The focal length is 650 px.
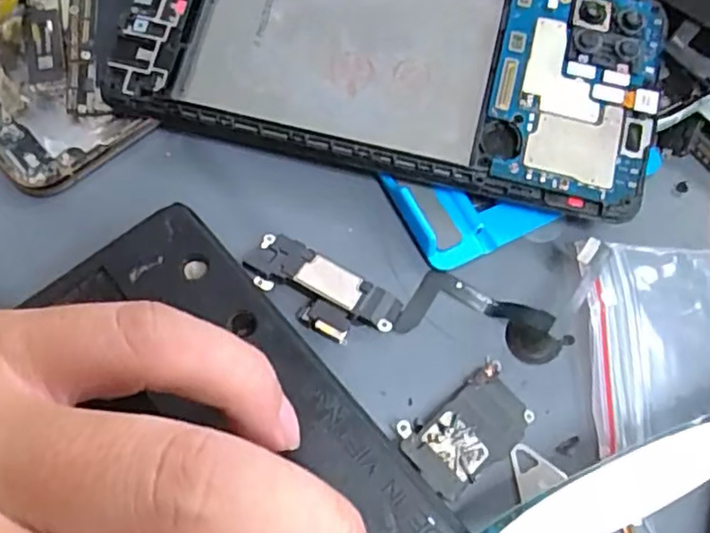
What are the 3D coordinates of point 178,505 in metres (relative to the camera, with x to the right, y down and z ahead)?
(-0.027, 0.036, 0.098)

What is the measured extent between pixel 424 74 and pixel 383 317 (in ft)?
0.24

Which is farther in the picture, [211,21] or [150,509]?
[211,21]

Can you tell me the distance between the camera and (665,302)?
18.5 centimetres

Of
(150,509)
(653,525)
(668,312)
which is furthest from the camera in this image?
(668,312)

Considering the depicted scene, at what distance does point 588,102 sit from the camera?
0.19 metres

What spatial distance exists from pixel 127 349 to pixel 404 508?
0.238ft

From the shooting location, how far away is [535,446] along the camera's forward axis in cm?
17.0

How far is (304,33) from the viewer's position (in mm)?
196

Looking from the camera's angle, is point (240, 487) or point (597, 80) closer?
point (240, 487)

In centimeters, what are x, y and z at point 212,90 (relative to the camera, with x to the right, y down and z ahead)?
(-4.2, -5.2, 19.1)

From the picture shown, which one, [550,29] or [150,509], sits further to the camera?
[550,29]

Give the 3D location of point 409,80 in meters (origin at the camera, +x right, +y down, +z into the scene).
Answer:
(0.016, -0.055, 0.191)

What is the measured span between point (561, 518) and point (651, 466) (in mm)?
25

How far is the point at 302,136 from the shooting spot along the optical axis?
184mm

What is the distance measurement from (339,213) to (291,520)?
0.335 ft

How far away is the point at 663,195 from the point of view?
19.8cm

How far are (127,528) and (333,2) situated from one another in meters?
0.16

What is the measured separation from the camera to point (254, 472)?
0.10m

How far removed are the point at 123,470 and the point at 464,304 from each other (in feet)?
0.36

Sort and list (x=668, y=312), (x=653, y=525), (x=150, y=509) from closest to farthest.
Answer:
(x=150, y=509) < (x=653, y=525) < (x=668, y=312)

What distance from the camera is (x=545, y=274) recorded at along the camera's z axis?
190mm

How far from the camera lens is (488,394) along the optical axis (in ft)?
0.57
